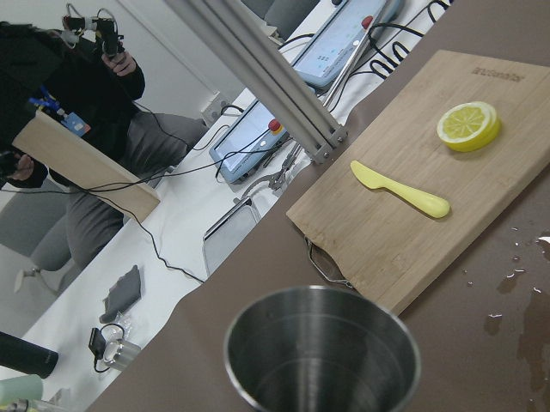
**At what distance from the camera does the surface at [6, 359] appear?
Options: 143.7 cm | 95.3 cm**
95.3 cm

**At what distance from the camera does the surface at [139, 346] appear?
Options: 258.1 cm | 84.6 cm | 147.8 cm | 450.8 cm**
84.6 cm

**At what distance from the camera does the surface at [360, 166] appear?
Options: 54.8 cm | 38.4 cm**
54.8 cm

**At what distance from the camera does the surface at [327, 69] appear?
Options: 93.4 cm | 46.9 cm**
93.4 cm

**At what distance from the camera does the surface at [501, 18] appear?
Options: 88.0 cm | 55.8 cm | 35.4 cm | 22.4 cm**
55.8 cm

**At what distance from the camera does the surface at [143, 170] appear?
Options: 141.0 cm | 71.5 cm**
141.0 cm

